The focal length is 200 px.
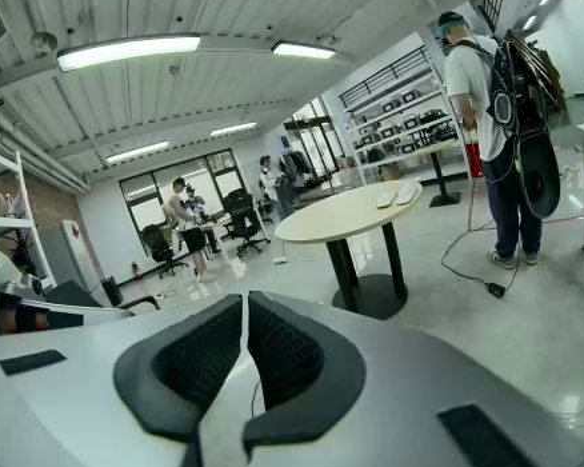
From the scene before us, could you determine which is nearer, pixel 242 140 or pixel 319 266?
pixel 319 266

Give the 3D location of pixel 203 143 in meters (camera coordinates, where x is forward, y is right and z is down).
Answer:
(5.891, -2.896, -3.007)

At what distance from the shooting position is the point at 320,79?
503.7 centimetres

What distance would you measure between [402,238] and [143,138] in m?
5.751

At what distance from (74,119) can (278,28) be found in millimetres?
3790

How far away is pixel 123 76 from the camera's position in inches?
64.92

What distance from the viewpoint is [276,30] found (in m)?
2.297

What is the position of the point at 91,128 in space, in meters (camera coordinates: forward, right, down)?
(2.223, -3.627, -1.844)

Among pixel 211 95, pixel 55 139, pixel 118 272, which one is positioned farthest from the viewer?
pixel 118 272

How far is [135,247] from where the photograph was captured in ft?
16.601

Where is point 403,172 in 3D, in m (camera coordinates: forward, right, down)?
(4.903, 2.845, -1.396)

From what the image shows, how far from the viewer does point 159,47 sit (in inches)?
46.65

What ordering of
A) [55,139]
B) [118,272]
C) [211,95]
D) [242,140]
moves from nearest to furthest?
[55,139]
[211,95]
[118,272]
[242,140]

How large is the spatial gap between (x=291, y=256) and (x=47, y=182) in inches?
206.43

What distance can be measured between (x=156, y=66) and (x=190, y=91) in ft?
3.714

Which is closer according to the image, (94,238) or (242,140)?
(94,238)

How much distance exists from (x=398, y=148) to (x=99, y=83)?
19.072 ft

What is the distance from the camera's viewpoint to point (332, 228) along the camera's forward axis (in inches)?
52.81

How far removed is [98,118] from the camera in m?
2.097

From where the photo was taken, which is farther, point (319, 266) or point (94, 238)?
point (94, 238)

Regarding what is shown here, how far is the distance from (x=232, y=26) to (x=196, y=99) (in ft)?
6.549

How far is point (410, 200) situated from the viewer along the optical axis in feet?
4.044

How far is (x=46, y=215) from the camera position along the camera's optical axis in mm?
1943
